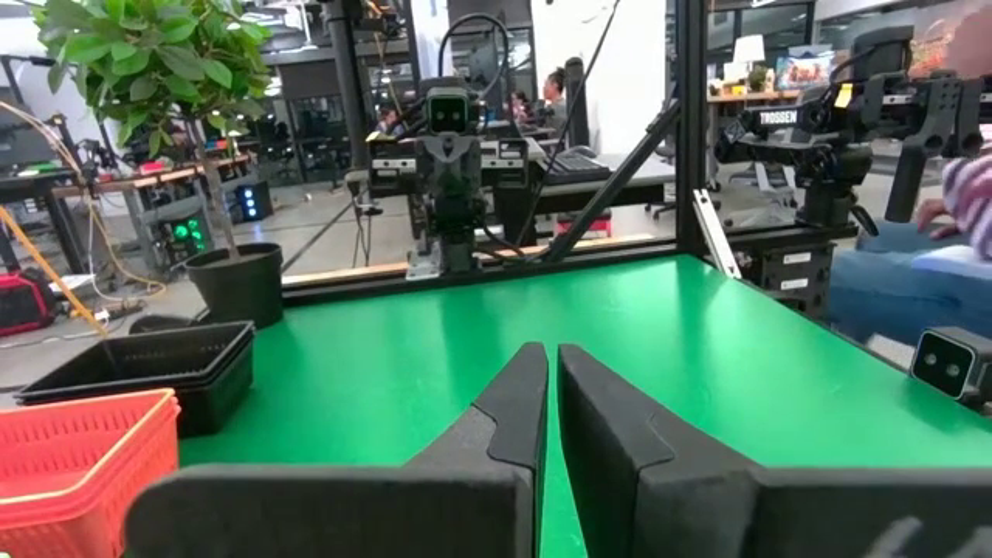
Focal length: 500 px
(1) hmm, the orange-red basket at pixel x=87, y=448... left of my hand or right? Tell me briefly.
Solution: I'd say left.
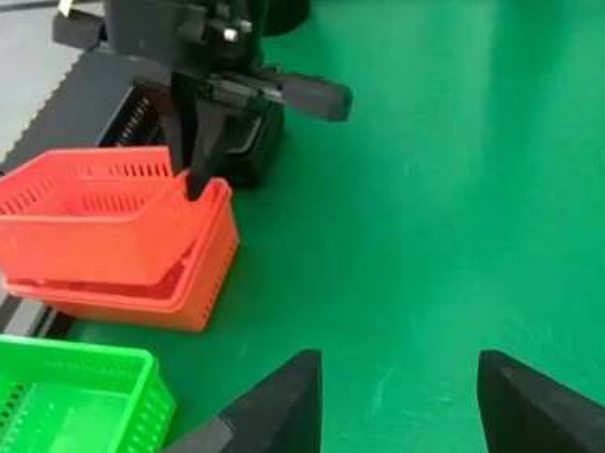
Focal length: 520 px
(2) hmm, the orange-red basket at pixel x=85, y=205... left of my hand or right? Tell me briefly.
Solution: I'd say left.
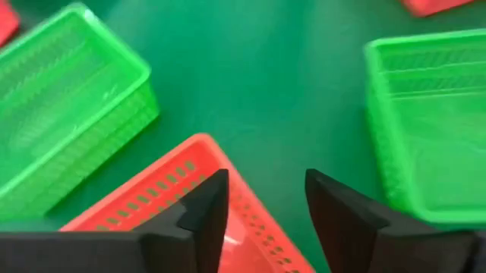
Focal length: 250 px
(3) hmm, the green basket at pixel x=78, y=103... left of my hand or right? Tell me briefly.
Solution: I'd say left.
